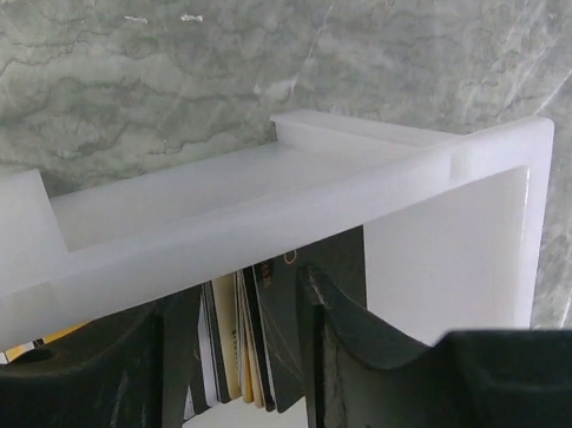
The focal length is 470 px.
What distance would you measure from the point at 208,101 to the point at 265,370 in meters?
0.093

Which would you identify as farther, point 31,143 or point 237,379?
point 237,379

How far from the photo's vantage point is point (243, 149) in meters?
0.163

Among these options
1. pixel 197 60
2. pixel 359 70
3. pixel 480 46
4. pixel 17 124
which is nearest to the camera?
pixel 17 124

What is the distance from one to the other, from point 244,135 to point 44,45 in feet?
0.221

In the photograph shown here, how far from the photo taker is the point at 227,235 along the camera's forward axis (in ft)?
0.256

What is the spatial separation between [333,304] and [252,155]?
6.9 cm

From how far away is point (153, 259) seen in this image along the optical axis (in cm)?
7.2

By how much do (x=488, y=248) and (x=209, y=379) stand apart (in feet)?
0.325

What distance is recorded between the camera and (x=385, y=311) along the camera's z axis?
17.5 centimetres

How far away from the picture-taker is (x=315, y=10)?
0.163 m

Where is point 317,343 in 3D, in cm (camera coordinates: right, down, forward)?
(0.6, 2.6, 9.4)

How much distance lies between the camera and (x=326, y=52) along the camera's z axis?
6.70 inches

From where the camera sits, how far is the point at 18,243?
77mm

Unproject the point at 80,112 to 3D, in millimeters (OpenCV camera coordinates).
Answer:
(-60, -30, 132)

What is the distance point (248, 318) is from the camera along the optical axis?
15.2cm

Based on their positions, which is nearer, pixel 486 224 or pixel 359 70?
pixel 486 224

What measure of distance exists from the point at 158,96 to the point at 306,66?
2.18 inches

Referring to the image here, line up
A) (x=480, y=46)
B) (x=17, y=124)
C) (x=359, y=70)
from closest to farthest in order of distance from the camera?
(x=17, y=124) → (x=359, y=70) → (x=480, y=46)

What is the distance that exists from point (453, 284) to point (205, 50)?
0.107 metres

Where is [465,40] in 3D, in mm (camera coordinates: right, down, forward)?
(78, -76, 205)

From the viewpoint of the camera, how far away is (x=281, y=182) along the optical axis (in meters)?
0.126

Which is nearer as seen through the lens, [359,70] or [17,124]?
[17,124]
